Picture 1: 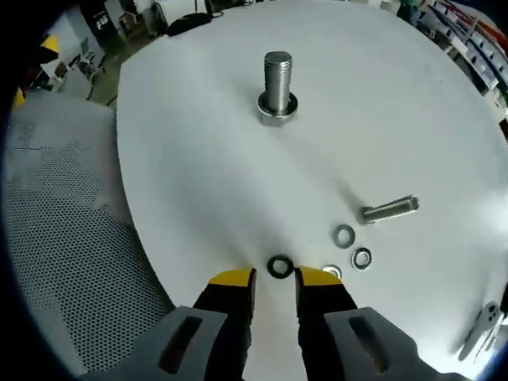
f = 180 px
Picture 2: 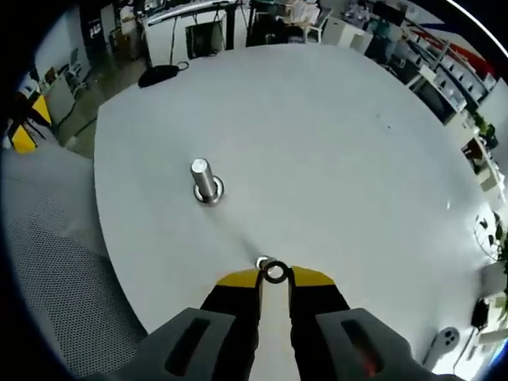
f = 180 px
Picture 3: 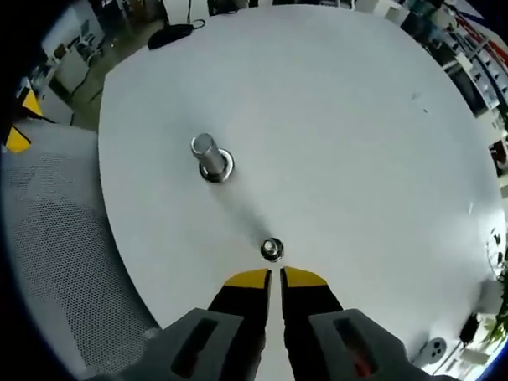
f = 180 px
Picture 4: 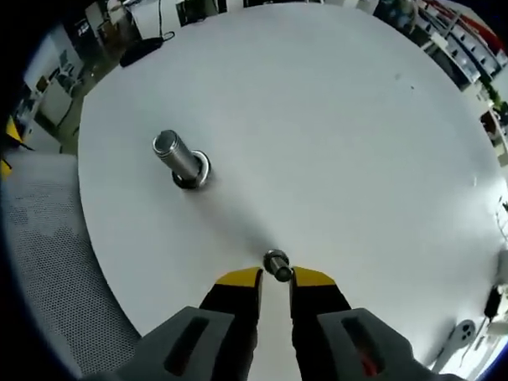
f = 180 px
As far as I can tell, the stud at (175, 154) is 0.105 meters from the camera.
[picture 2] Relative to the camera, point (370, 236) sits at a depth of 0.202 meters.
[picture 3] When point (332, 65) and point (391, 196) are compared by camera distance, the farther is point (332, 65).
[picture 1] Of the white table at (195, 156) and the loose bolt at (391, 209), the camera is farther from the white table.
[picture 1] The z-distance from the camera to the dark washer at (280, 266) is 0.119 meters.
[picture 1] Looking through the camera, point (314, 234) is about 0.122 meters away.
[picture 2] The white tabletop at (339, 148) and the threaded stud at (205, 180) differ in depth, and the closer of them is the threaded stud.
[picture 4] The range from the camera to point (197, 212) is 0.152 meters.
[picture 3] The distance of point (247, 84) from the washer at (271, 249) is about 0.213 meters.
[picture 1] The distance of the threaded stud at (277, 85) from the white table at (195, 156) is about 0.090 meters.
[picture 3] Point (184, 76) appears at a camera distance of 0.224 meters.
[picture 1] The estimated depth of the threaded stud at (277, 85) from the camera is 0.110 meters.
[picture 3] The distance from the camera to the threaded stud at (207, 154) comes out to 0.128 meters.
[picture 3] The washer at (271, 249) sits 0.167 meters from the camera.
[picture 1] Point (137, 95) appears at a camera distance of 0.193 meters.
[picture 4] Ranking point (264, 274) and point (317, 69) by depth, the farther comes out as point (317, 69).
